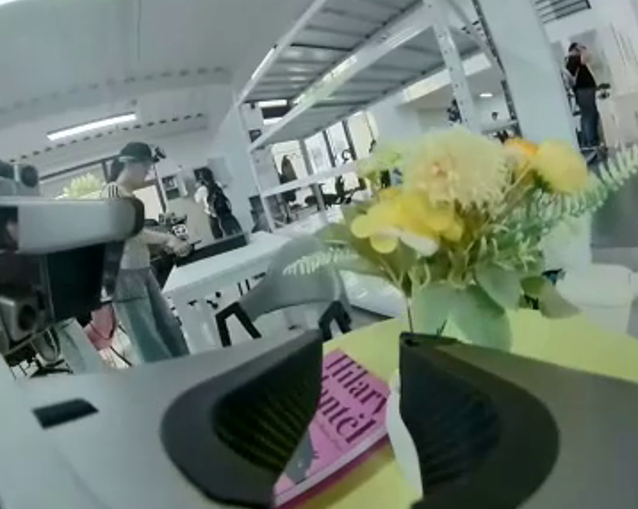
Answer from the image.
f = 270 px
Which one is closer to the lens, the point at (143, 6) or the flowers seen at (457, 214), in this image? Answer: The flowers seen at (457, 214)
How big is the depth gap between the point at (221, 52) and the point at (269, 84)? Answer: 0.92 metres
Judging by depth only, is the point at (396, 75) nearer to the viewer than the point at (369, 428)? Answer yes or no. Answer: No
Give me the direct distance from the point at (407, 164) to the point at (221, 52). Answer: 3.87 metres
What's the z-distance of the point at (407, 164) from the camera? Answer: 0.15 metres
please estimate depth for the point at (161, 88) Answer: 2.96 metres
